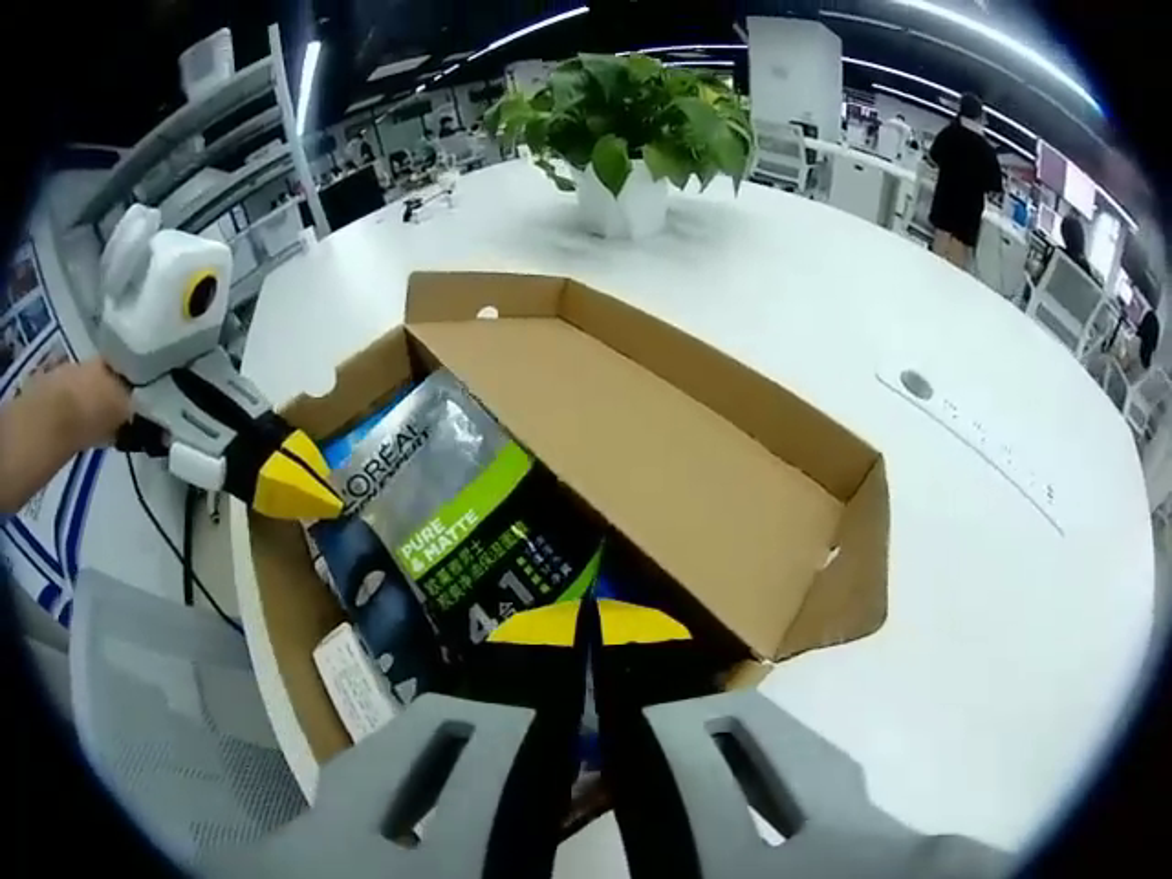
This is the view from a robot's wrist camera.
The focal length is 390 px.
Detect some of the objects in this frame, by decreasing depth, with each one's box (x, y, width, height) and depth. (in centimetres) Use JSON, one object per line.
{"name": "office chair", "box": [751, 121, 60, 73], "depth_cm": 213.3}
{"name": "black monitor", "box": [319, 167, 66, 64], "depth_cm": 180.7}
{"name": "green potted plant", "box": [485, 55, 269, 183], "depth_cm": 36.6}
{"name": "cardboard box", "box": [251, 273, 637, 487], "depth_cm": 16.7}
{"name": "small white box", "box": [313, 623, 83, 120], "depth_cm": 11.5}

